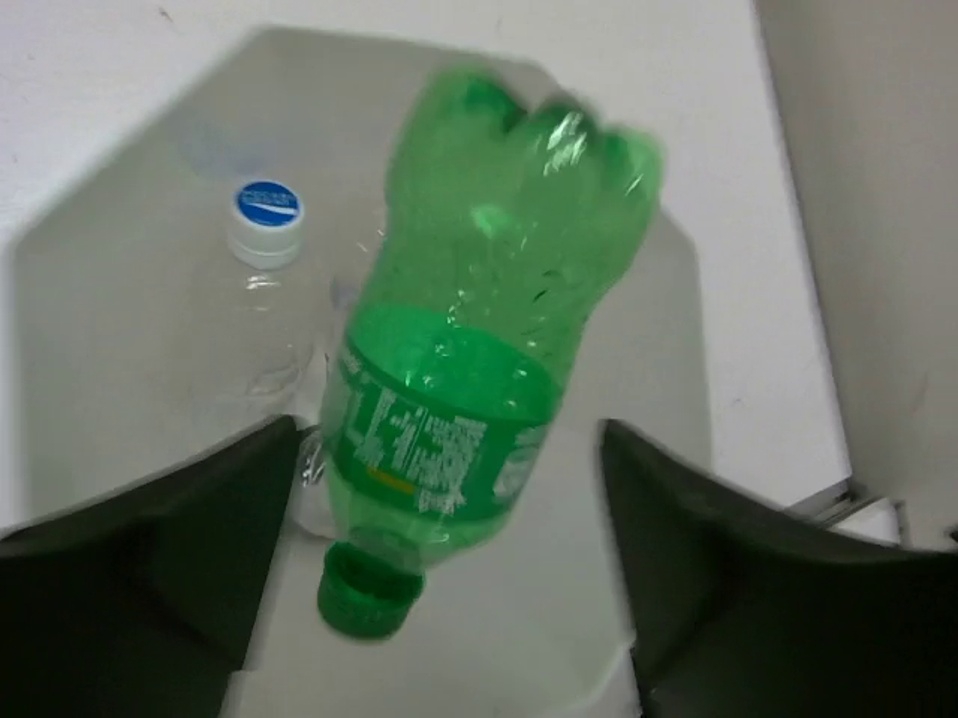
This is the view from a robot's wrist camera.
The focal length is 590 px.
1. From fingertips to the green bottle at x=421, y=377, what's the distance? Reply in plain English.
Looks like 3.4 cm.
